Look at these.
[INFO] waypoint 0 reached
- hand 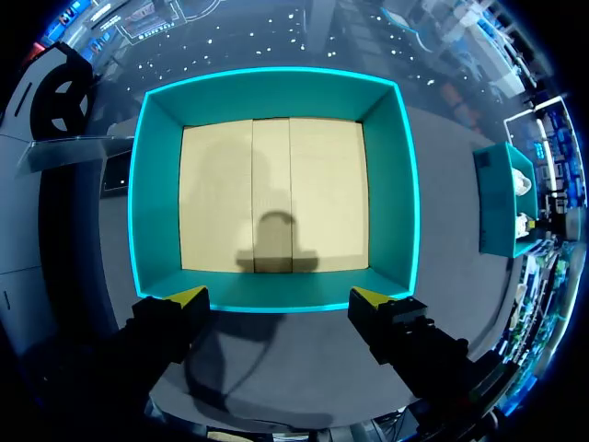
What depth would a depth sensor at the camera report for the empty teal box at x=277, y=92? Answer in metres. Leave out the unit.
0.245
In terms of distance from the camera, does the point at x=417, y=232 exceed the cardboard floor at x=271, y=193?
Nope
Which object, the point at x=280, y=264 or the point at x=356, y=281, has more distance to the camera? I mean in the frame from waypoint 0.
point at x=280, y=264
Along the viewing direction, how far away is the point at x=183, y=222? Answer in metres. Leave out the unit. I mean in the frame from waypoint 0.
0.326
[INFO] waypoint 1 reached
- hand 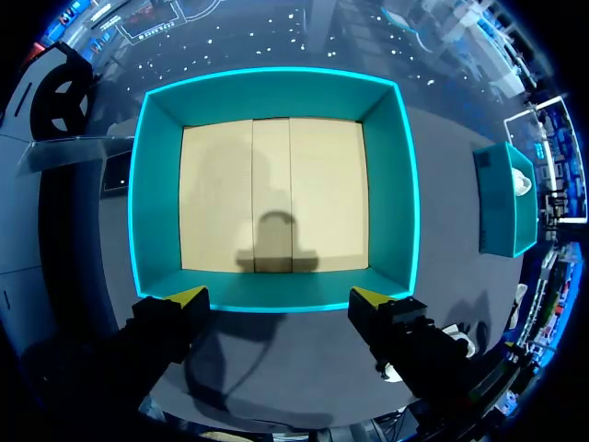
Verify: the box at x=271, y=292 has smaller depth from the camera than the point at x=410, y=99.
Yep
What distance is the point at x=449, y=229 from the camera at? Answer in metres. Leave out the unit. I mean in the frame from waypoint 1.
0.351
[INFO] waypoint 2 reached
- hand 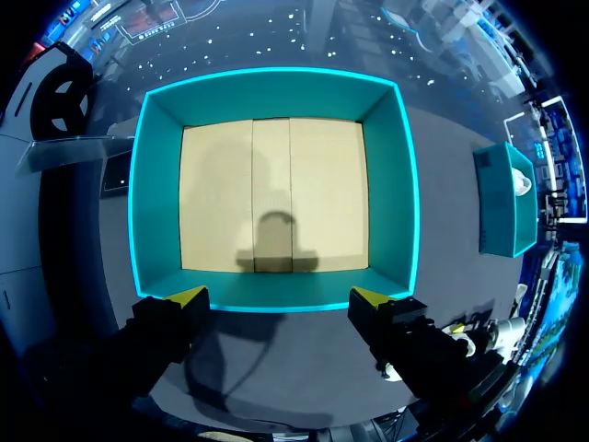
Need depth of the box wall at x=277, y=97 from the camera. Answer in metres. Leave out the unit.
0.258
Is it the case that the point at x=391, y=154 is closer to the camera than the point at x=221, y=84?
Nope
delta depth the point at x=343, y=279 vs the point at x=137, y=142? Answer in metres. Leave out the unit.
0.092
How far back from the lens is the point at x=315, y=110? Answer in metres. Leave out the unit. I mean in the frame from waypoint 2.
0.301
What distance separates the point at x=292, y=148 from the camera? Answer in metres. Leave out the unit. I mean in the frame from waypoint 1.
0.330
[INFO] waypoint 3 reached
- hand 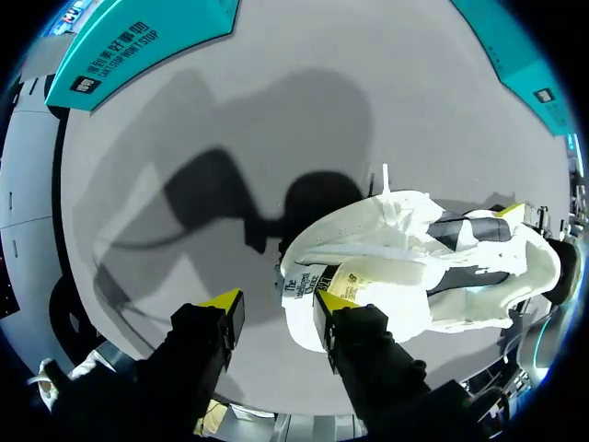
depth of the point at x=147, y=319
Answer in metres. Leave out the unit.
0.240
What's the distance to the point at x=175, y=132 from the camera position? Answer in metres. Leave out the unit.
0.179
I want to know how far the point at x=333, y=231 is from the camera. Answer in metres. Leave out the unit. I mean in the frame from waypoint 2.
0.336
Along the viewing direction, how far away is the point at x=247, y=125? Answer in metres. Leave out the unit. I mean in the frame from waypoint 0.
0.324
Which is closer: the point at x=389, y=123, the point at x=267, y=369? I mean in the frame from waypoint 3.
point at x=389, y=123
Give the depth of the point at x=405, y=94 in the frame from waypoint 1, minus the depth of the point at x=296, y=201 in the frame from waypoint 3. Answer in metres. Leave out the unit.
0.167
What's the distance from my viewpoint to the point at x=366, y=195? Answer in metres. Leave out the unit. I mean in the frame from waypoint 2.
0.339
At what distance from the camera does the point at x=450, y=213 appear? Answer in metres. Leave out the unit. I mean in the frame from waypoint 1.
0.350
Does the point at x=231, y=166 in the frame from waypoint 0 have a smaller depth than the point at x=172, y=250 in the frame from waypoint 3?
Nope
